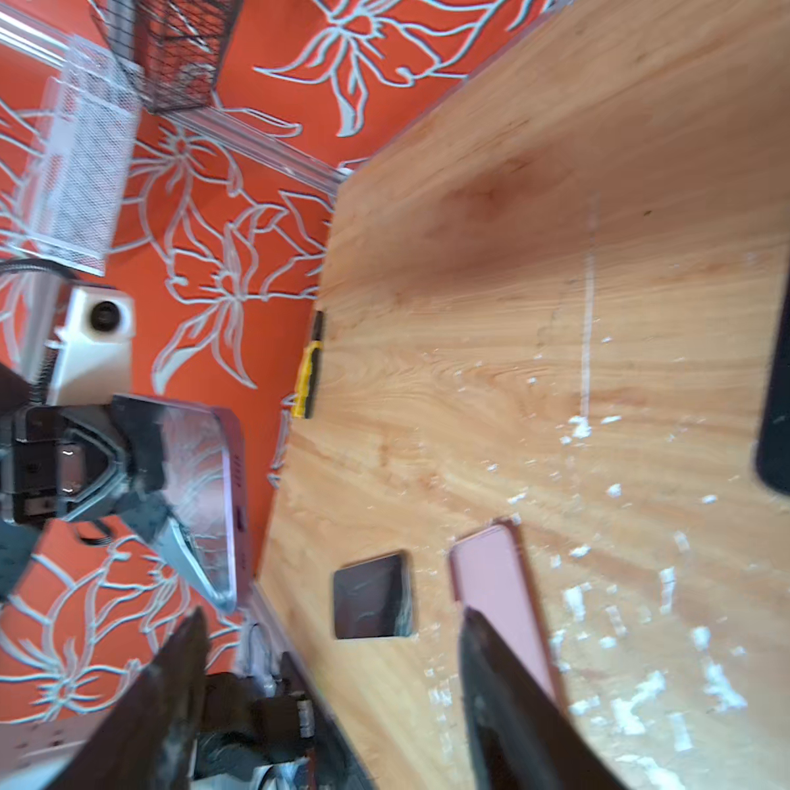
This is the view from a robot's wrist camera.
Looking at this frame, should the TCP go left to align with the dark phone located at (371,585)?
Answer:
no
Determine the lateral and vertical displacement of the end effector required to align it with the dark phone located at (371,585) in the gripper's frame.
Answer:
right by 4.5 centimeters / down by 31.2 centimeters
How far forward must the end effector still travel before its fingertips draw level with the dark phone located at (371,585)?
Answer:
approximately 27.3 centimeters
